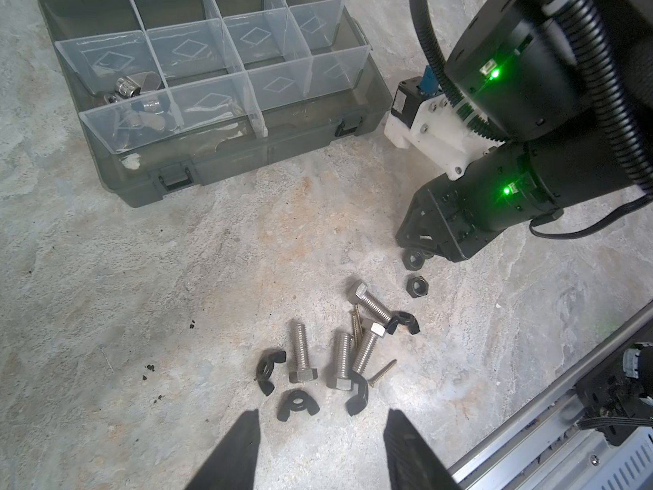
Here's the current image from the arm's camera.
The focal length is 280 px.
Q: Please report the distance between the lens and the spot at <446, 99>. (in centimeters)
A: 24.6
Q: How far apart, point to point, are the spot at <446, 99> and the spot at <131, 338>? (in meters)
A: 0.338
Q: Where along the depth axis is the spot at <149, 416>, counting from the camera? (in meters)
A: 0.232
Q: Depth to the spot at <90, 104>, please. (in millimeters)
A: 281
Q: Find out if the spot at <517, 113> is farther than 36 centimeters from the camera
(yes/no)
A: no
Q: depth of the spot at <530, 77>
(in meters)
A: 0.154
